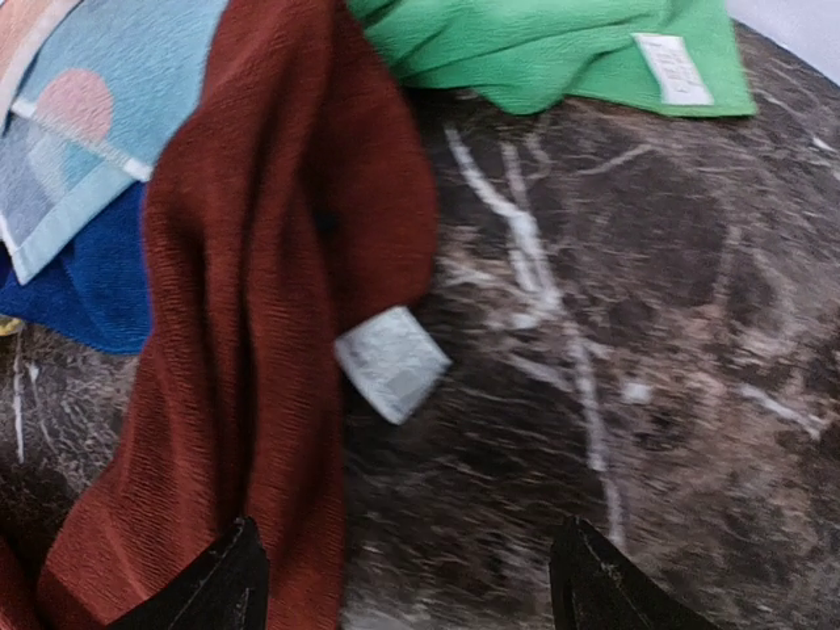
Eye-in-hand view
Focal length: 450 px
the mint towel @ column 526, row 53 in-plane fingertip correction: right: 42 millimetres; up: 112 millimetres
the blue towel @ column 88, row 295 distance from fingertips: 147 millimetres
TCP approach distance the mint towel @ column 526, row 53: 104 millimetres
